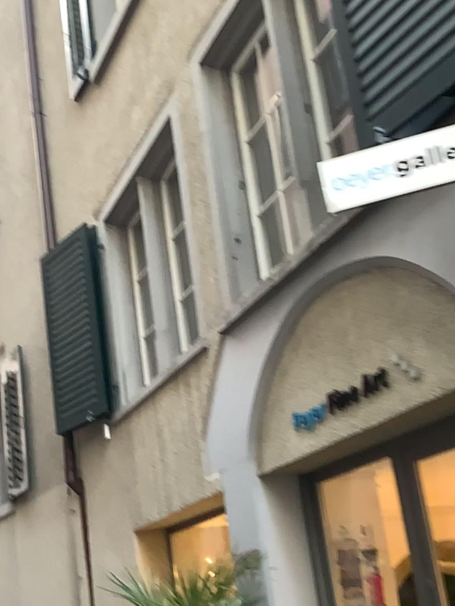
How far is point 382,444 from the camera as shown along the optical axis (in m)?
3.98

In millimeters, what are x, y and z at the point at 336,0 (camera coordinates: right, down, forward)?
(432, -1212, 3774)

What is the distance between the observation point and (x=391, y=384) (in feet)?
12.3

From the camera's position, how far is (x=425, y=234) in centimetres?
354

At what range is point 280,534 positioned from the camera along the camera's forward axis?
15.1ft

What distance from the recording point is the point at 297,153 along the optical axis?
15.9 ft

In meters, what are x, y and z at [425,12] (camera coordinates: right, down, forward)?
(0.68, -1.00, 3.27)

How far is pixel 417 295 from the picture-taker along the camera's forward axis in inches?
142

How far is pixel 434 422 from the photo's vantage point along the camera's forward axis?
3.76 m

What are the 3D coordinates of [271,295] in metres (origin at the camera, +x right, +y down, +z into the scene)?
(0.22, -0.04, 4.66)

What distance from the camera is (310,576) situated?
458 cm

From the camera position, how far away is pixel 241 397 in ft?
15.8

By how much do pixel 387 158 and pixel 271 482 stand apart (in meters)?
2.14
